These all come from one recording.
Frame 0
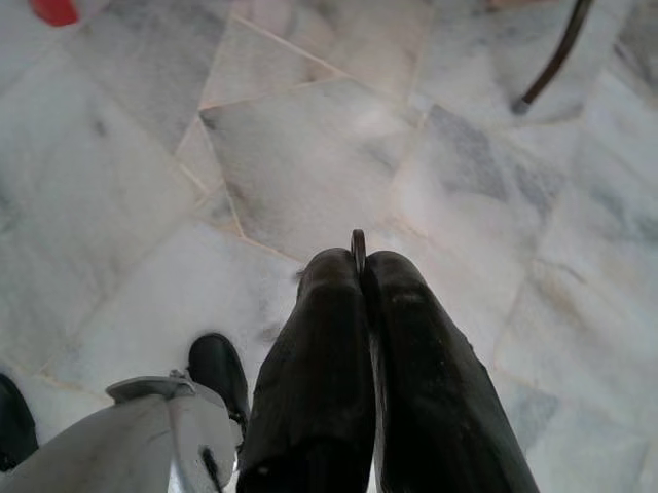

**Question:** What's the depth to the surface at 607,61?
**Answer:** 0.782 m

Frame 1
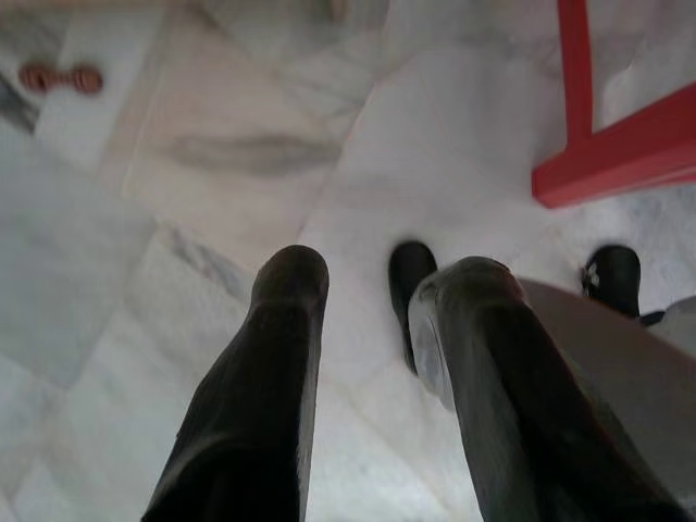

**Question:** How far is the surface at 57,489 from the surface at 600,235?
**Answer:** 0.917 m

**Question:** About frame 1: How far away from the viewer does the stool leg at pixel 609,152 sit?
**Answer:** 0.440 m

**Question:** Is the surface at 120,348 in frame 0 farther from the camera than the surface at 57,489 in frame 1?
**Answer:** no

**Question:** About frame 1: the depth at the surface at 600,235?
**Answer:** 0.619 m

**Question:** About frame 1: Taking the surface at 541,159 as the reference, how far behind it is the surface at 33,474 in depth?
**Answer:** 0.095 m

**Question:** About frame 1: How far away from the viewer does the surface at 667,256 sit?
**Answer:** 0.618 m

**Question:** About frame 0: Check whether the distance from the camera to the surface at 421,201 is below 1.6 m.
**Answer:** yes

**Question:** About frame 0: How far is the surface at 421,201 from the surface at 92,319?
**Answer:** 0.534 m

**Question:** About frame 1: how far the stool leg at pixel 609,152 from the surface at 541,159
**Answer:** 0.176 m

